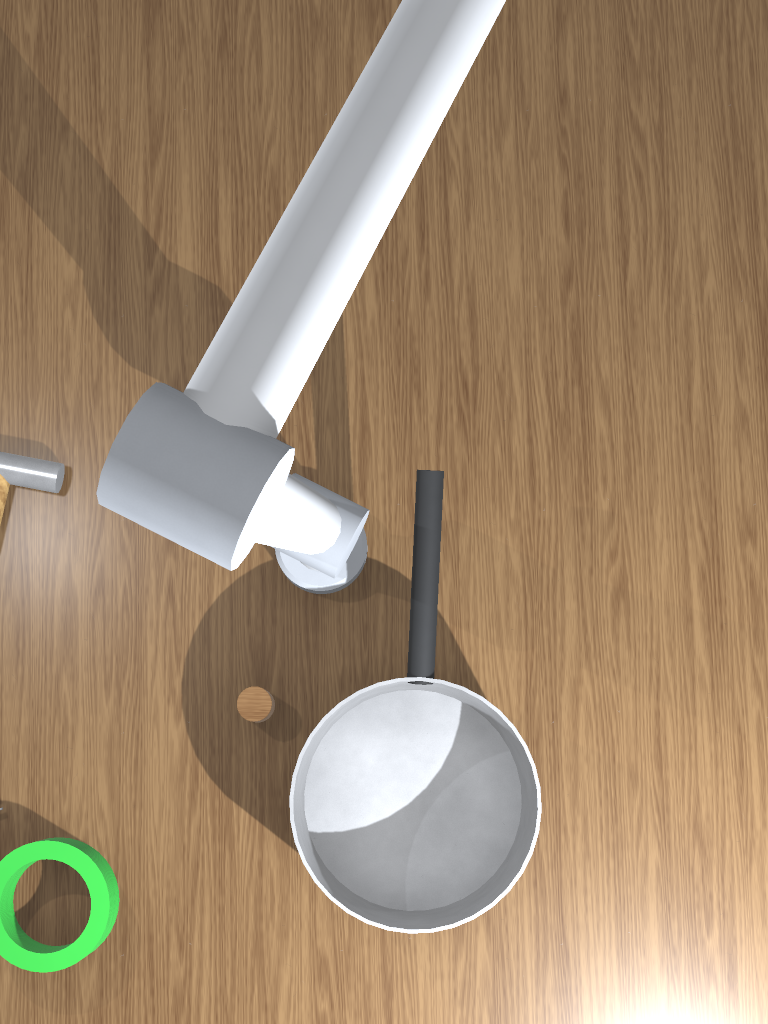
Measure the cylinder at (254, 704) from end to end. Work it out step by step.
Actual size ~ 3.1 cm
Opposite edges: (237, 704), (274, 704)
Apparent size = 274 - 237 = 37 px
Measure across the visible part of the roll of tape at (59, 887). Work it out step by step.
Actual size ~ 10.6 cm
Opposite edges: (59, 837), (59, 969)
Apparent size = 969 - 837 = 132 px
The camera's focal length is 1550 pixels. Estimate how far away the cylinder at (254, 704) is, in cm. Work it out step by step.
Distance = focal length * actual size / apparent size = 1550 * 3.1 / 37 = 129.9 cm
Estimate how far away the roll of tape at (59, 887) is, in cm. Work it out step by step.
Distance = focal length * actual size / apparent size = 1550 * 10.6 / 132 = 124.5 cm
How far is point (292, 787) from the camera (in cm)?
122.7
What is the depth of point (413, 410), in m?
1.391
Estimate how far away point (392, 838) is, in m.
1.330
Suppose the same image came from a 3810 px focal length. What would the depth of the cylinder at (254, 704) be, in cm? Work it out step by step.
Distance = focal length * actual size / apparent size = 3810 * 3.1 / 37 = 319.2 cm
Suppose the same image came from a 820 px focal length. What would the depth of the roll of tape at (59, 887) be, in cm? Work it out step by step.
Distance = focal length * actual size / apparent size = 820 * 10.6 / 132 = 65.8 cm
